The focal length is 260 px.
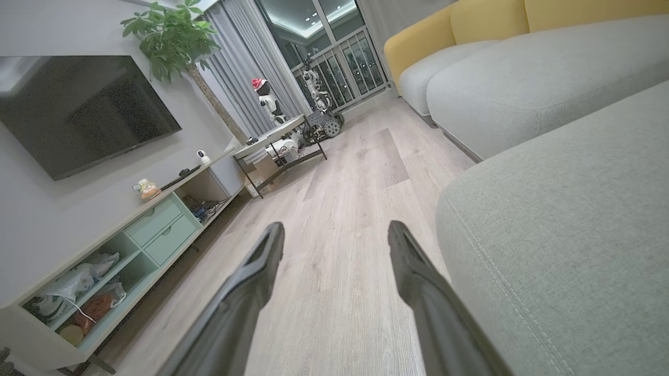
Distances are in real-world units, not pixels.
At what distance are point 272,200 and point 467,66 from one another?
5.422 feet

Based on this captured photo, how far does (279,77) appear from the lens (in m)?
3.704

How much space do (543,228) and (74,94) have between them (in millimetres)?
2584

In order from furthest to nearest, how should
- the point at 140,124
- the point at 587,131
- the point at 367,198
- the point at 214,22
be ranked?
1. the point at 214,22
2. the point at 140,124
3. the point at 367,198
4. the point at 587,131

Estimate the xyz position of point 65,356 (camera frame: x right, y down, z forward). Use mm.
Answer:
(-1180, 737, 1081)

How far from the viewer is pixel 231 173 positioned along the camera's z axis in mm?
2389

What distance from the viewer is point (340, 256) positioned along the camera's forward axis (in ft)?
3.464

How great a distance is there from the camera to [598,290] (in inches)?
8.43

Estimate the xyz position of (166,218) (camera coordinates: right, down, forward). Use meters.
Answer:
(-1.086, 0.192, 1.680)

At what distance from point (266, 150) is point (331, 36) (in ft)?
6.900

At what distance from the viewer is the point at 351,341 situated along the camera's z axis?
0.703 meters

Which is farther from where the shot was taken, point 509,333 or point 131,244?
point 131,244

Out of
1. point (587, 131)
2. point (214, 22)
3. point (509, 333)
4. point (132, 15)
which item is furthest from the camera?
point (214, 22)

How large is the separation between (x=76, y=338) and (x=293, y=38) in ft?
13.057

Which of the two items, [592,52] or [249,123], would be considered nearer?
[592,52]

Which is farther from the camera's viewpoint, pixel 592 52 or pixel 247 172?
pixel 247 172

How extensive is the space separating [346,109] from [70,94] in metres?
3.023

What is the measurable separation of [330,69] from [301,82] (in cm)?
46.9

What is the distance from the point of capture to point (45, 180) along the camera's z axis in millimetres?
1460

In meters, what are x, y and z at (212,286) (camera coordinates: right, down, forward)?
(-0.647, 0.526, 1.388)

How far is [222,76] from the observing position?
143.16 inches

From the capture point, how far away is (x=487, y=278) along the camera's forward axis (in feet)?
0.978

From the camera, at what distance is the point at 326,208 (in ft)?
4.995
